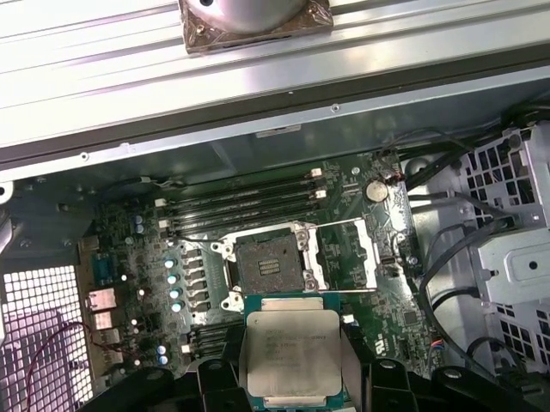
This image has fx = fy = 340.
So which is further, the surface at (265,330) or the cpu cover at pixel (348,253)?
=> cpu cover at pixel (348,253)
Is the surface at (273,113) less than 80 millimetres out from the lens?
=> no
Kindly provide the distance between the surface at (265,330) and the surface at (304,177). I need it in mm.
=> 192
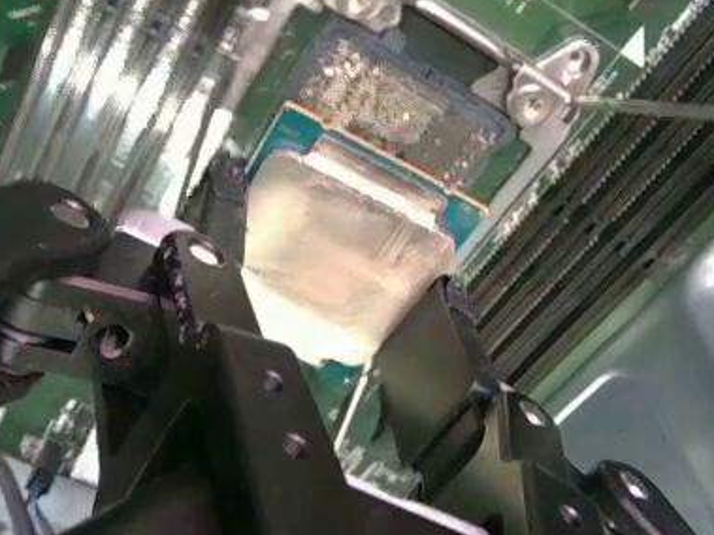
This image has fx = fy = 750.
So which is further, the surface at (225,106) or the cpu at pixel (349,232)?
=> surface at (225,106)
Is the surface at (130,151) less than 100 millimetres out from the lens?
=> no
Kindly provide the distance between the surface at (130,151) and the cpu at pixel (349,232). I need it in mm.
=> 64
